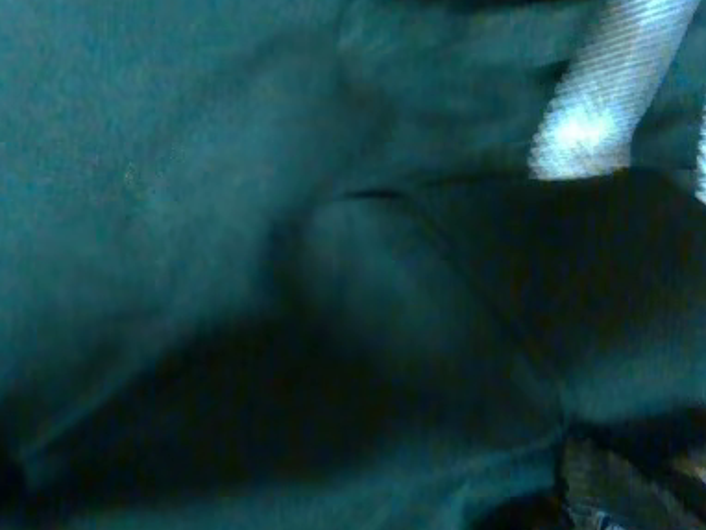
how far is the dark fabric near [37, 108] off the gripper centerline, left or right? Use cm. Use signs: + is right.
-4
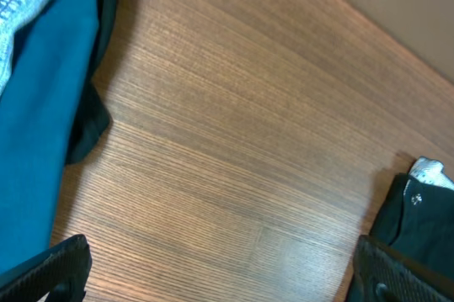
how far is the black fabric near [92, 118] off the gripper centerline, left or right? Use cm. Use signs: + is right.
-10
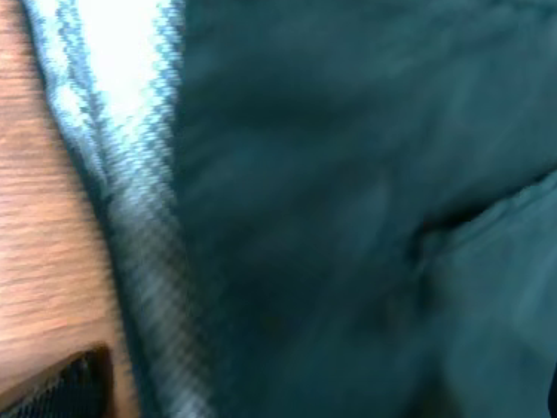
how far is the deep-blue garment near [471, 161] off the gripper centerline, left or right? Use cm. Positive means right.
5
